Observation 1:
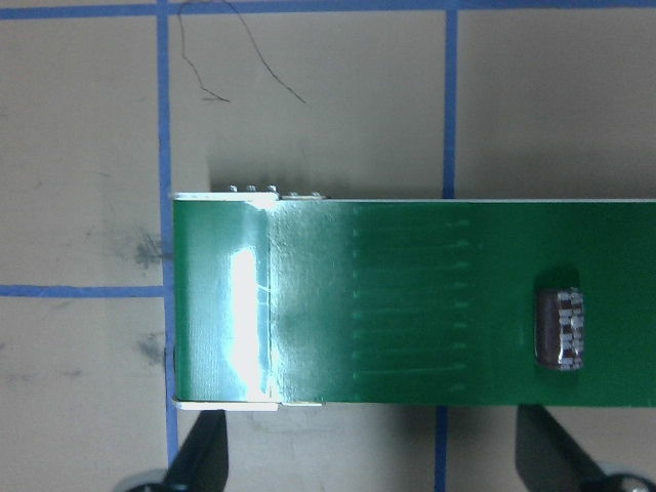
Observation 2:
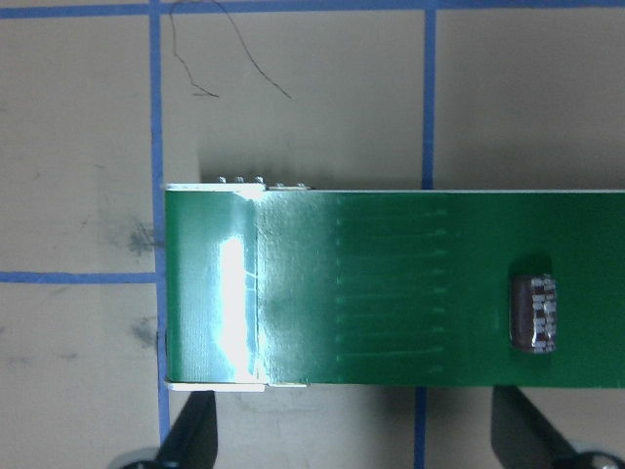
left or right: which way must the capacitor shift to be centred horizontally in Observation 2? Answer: left
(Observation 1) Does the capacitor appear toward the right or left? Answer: right
